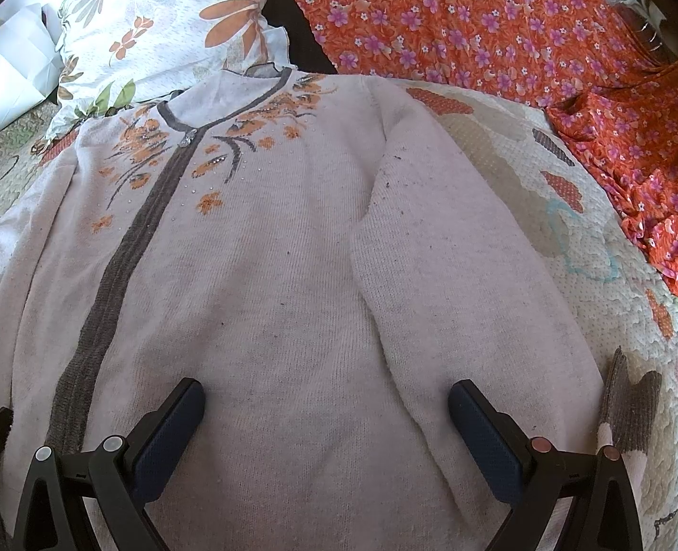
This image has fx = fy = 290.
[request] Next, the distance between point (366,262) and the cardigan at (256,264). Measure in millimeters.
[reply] Around 49 mm.
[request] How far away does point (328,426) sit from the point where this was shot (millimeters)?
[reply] Around 94 mm.
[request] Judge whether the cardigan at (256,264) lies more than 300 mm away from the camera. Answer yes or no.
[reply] No.
